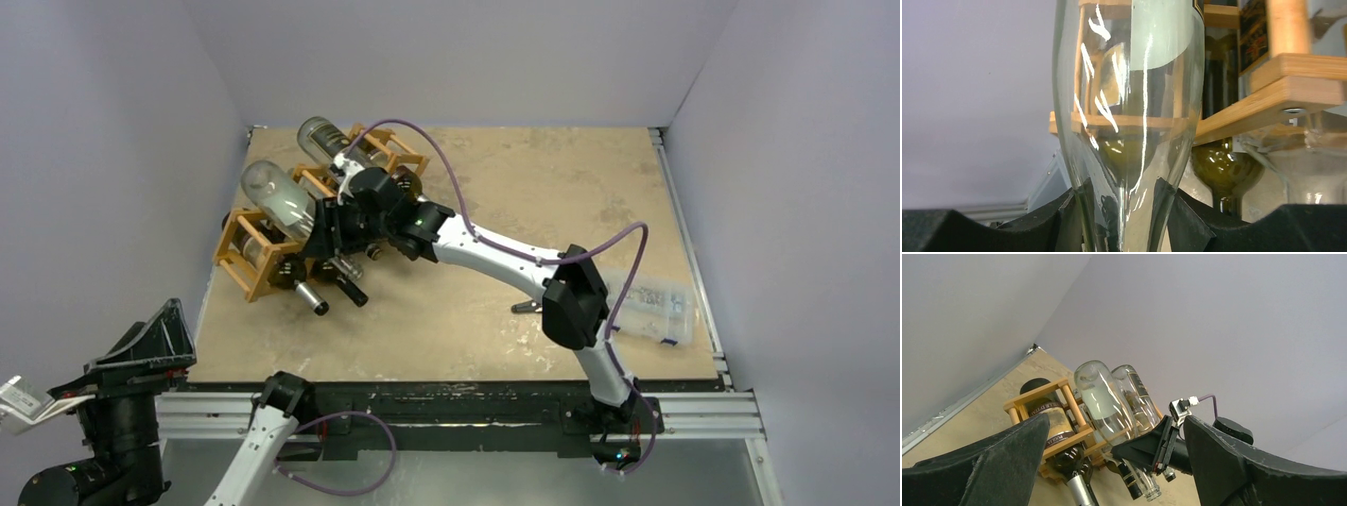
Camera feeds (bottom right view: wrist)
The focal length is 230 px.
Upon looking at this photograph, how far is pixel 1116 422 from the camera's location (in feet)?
1.499

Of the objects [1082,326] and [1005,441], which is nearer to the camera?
[1005,441]

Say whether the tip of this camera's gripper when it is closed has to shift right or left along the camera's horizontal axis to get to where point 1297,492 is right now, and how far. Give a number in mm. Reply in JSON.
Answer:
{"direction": "right", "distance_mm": 46}

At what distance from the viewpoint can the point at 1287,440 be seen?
1.046 m

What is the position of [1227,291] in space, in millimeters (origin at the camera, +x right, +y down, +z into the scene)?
(351, -311, 788)

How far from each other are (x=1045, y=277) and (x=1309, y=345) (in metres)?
0.943

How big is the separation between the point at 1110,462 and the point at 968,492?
566 mm

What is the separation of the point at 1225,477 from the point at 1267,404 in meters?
1.051

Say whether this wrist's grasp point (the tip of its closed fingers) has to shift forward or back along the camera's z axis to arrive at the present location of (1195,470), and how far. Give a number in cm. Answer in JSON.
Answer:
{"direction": "back", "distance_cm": 2.5}

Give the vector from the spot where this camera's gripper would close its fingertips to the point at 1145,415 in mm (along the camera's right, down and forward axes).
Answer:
(52, 63, 424)

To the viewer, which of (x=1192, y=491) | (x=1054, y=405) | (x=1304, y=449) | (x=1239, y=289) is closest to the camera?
(x=1054, y=405)

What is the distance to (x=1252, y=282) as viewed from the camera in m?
0.768

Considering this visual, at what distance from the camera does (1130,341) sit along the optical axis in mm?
895

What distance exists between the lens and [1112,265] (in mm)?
776

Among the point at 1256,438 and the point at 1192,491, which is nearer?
the point at 1192,491

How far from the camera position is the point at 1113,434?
447 mm

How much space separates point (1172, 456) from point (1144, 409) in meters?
0.179

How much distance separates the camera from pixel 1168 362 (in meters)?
0.922

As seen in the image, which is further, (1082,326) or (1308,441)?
(1308,441)

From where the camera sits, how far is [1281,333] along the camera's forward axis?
836 millimetres

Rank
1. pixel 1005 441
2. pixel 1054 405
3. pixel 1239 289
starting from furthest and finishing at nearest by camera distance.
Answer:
pixel 1239 289 → pixel 1054 405 → pixel 1005 441

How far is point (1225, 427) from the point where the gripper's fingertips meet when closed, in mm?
299

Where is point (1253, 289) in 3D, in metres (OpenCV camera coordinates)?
(0.439, -0.315, 0.778)

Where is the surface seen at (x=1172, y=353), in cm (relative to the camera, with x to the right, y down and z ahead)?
(17.7, -11.1, 90.2)

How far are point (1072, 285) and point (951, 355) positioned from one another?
20.27 inches

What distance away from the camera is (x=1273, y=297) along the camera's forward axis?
2.572 ft

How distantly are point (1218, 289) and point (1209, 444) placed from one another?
815 millimetres
